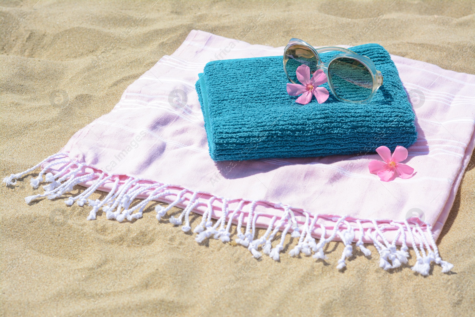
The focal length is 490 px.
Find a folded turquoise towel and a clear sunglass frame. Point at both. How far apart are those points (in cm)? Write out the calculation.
Folded turquoise towel: pixel (291, 123), depth: about 65.1 cm
Clear sunglass frame: pixel (326, 65), depth: about 68.2 cm
Offset in the image plane: about 9.8 cm
Depth offset = 68.2 - 65.1 = 3.1 cm
Total distance = sqrt(offset in the image plane^2 + depth offset^2) = sqrt(9.8^2 + 3.1^2) = 10.3 cm
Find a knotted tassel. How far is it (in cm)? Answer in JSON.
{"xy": [360, 240], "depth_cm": 59.5}
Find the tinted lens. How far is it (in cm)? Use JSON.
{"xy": [350, 79], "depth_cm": 66.8}
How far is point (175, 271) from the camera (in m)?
0.582
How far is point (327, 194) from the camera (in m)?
0.643
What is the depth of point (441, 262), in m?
0.579
